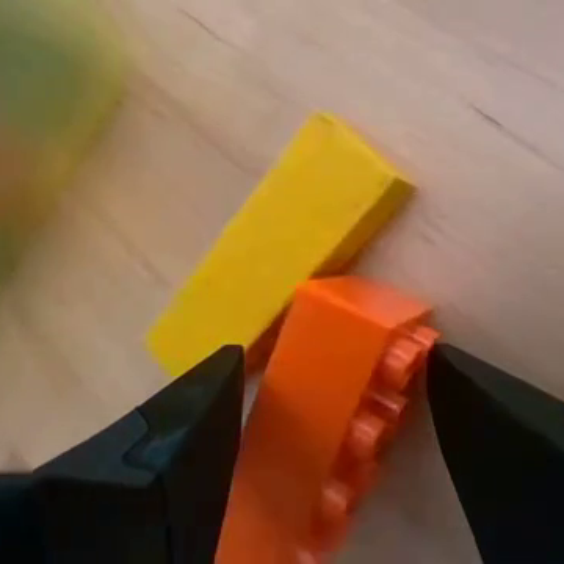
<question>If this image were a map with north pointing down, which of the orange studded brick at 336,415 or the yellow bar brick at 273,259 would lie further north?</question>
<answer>The orange studded brick.</answer>
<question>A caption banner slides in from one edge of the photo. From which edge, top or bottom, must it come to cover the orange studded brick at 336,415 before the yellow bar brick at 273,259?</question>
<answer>Bottom.</answer>
